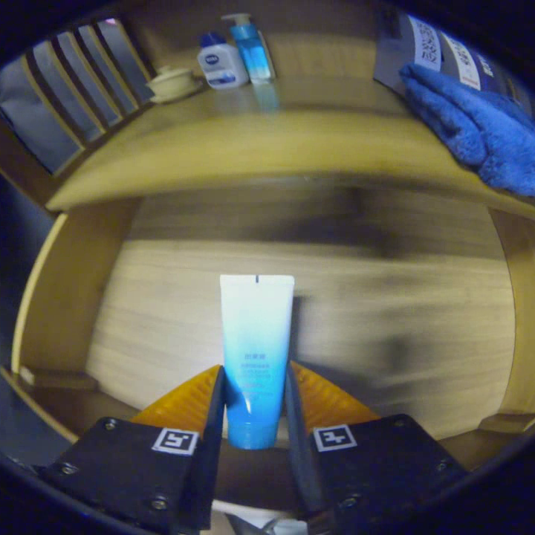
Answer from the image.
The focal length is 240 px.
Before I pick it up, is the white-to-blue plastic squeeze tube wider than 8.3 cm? no
